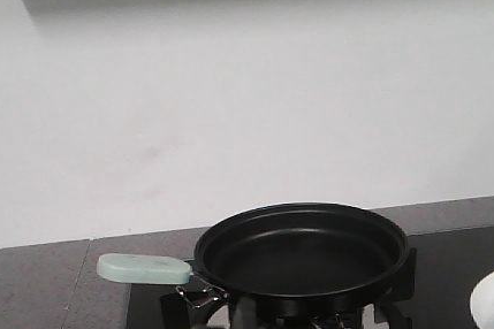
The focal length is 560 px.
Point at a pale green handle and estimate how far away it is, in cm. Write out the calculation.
Location: (116, 267)
Edge pixels: (97, 266), (191, 272)
Span in the image = √((191 - 97)² + (272 - 266)²) = 94 px
Actual span ≈ 5.2 cm
Depth = focal length · actual span / span in the image = 560 · 5.2 / 94 = 31.0 cm
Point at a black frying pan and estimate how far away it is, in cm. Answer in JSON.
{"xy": [306, 259], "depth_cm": 47.7}
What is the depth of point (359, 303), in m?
0.38
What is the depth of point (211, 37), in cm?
62.9
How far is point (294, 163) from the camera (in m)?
0.70
